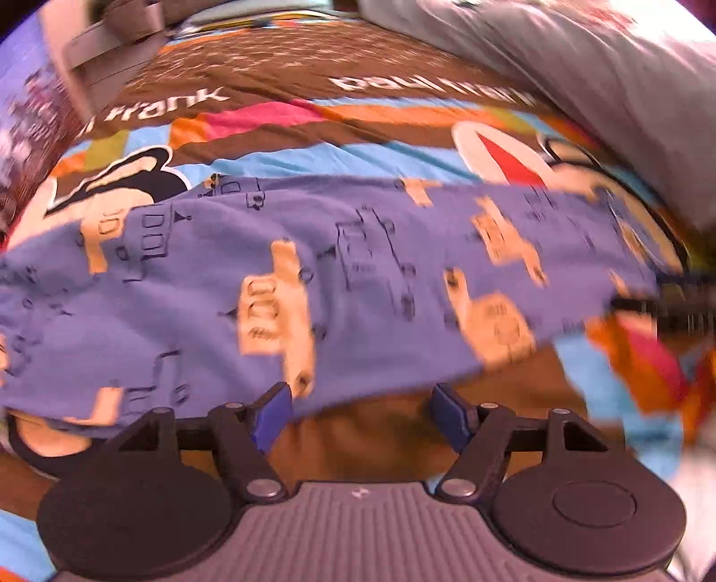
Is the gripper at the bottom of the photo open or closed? The gripper is open, with its two fingers held apart.
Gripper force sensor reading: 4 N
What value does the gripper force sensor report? 4 N
Is distance camera to the point at (183, 161) smaller than 10 cm? Yes or no? No
How far apart are the point at (498, 412) and the point at (313, 287) in real space, point to point? About 12.5 cm
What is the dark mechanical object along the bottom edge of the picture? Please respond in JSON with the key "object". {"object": "robot gripper"}
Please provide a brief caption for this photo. A robot gripper faces a purple printed garment spread across a colourful cartoon-patterned bed cover.
The point at (313, 287) closer than 40 cm to the lens? Yes or no? Yes
Which lies at a shorter distance from the camera: the point at (198, 511) or the point at (368, 475)? The point at (198, 511)
